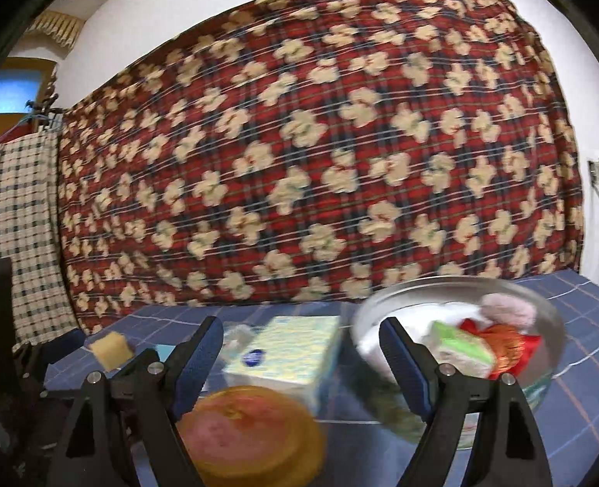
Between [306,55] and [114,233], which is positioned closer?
[306,55]

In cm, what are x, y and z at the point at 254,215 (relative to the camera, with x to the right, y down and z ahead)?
(-8.3, -5.2, 43.4)

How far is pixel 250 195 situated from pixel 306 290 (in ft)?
0.697

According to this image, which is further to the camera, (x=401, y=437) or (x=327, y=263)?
(x=327, y=263)

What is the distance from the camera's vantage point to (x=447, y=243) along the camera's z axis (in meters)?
0.400

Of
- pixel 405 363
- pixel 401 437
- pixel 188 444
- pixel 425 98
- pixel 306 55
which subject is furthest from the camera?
pixel 306 55

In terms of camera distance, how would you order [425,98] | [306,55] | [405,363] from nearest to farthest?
[405,363] → [425,98] → [306,55]

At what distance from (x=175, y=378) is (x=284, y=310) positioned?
0.395m

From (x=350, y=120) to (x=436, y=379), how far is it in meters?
0.408

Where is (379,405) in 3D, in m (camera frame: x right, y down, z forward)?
(0.069, 0.138, 0.161)

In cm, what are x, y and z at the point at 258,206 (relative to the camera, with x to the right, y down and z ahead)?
(-7.4, -6.9, 43.0)

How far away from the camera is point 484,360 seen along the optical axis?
14.4 centimetres

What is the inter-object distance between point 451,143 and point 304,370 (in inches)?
17.58

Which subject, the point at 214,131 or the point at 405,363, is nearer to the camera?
the point at 405,363

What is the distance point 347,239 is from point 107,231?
0.690 m

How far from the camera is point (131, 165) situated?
470mm

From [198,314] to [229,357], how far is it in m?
0.237

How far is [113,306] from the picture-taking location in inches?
24.15

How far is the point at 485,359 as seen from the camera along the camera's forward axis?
14.5 cm

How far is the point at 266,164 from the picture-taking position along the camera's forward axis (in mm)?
410

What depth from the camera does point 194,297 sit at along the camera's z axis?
0.526m

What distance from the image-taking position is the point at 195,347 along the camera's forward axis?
8.2 centimetres

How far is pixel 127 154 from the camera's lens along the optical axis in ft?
1.537
